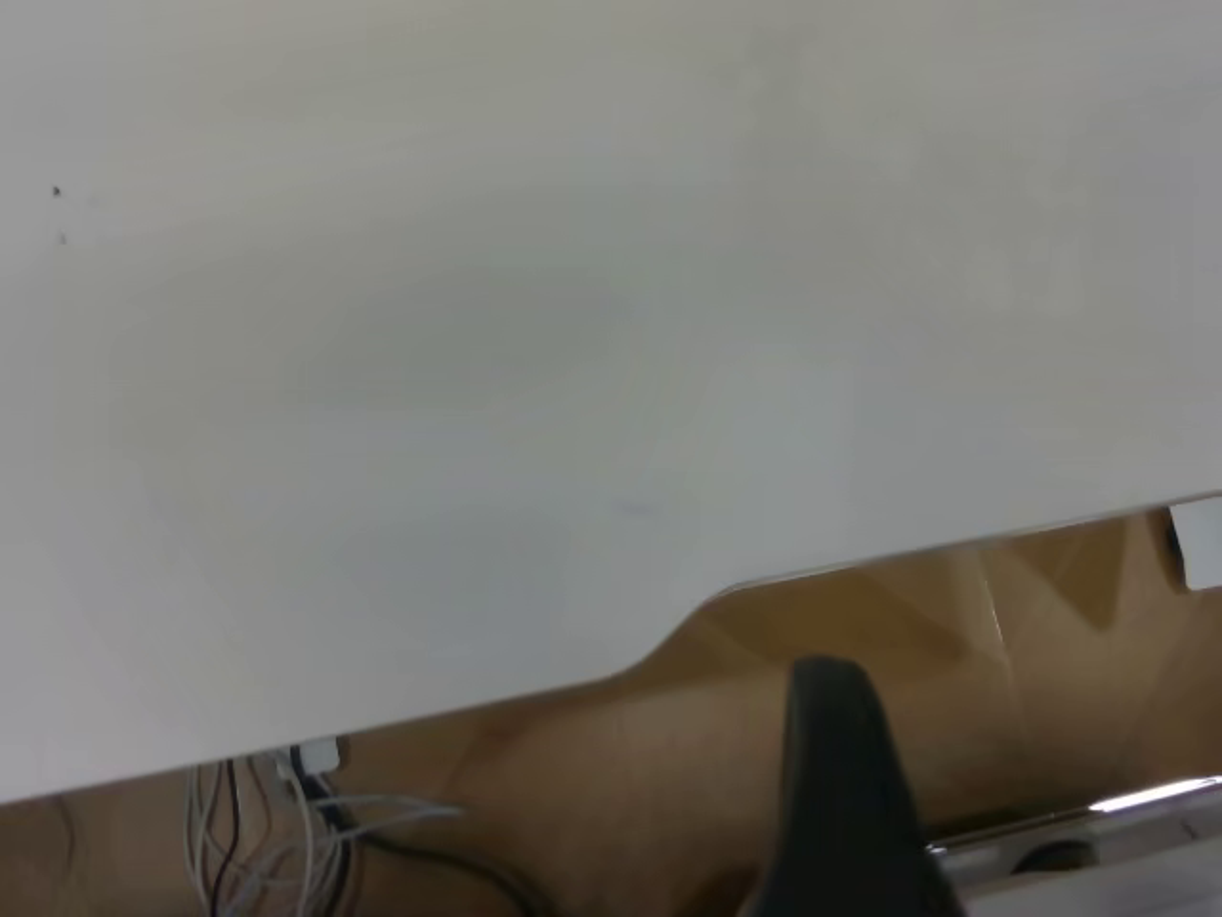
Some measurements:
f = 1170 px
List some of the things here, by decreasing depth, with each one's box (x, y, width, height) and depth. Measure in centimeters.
1. black cable: [290, 745, 61, 172], 142.0 cm
2. black cable: [290, 747, 266, 170], 139.6 cm

